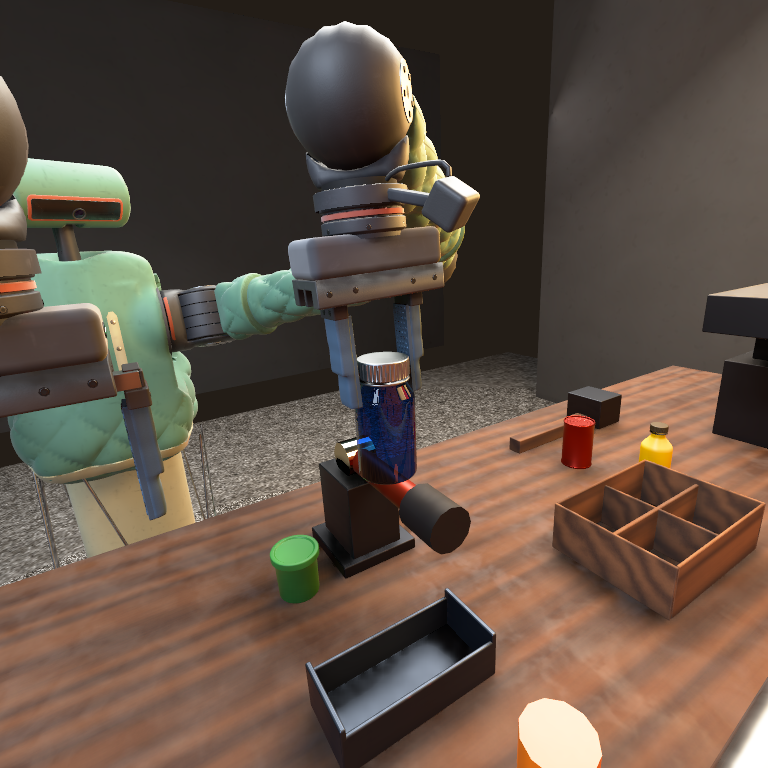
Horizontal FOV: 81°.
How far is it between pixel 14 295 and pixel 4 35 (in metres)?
4.614

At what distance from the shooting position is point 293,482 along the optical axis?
2620 millimetres

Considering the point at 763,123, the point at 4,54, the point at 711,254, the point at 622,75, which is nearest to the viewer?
the point at 763,123

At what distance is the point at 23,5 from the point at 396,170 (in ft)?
15.319

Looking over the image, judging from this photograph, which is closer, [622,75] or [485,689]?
[485,689]

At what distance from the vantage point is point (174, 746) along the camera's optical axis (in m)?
0.423

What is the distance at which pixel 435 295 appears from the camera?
18.589 feet

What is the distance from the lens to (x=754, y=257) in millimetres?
2333

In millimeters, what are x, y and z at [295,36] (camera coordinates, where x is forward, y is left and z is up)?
(4163, 827, 3246)

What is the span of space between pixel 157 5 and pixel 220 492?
391.6 cm

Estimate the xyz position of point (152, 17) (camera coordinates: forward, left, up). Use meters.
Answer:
(3.591, 1.865, 2.953)

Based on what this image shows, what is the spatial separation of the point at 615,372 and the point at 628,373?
93 millimetres

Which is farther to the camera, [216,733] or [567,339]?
[567,339]

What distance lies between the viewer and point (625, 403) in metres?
1.208

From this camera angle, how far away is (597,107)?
287.1cm

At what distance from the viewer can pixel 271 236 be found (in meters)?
4.456

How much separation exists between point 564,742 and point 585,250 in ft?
11.026

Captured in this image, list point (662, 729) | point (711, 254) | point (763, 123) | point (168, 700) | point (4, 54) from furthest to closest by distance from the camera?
point (4, 54)
point (711, 254)
point (763, 123)
point (168, 700)
point (662, 729)

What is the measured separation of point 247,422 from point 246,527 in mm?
2974

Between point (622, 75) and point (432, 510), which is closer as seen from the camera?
point (432, 510)

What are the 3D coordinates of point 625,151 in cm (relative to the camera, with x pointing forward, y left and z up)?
(277.8, -150.5, 144.9)

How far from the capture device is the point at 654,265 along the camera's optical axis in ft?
9.072

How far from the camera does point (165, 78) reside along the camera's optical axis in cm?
372.4
